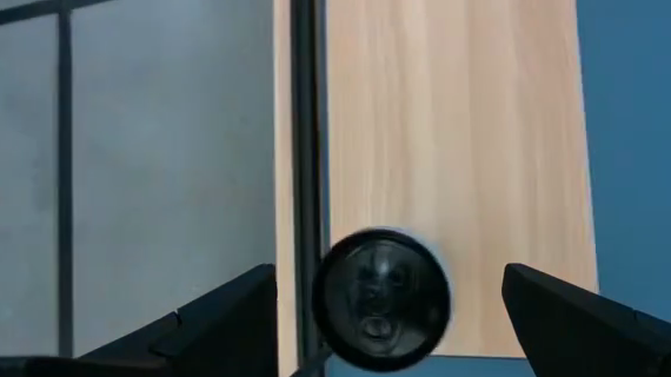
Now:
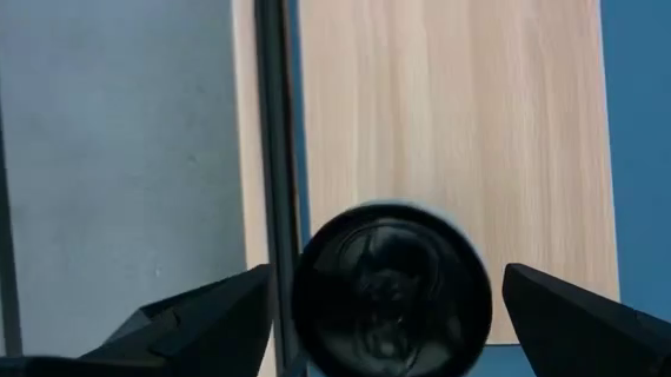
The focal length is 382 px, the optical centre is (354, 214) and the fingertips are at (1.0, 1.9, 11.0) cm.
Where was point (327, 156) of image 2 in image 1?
[347, 188]
